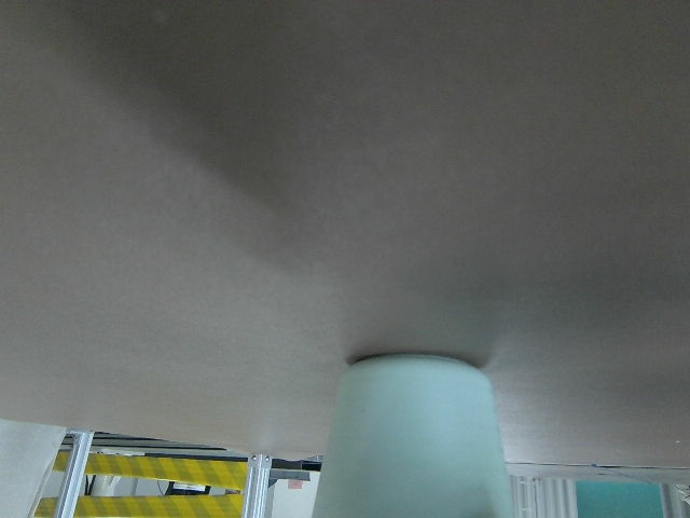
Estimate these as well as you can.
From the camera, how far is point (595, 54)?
approx. 2.1 inches

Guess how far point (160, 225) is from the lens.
approx. 3.8 inches

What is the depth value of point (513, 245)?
approx. 3.7 inches

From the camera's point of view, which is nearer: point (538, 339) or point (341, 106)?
point (341, 106)

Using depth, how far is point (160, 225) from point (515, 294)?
approx. 3.1 inches

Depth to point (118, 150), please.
approx. 3.0 inches

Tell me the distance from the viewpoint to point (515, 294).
approx. 4.6 inches

